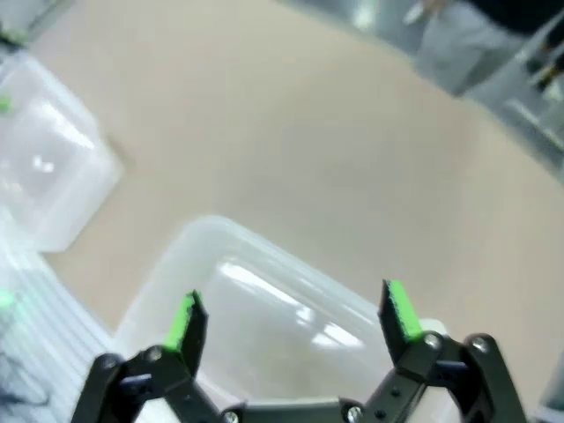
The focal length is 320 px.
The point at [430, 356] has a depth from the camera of 87 millimeters.
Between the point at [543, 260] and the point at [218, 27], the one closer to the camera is the point at [543, 260].
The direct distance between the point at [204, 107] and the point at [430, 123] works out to 345 millimeters.
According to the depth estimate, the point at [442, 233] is 395 millimeters from the camera.
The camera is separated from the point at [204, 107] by 451 millimeters.
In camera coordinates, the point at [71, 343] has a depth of 363 millimeters.
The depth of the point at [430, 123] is 441 millimeters.
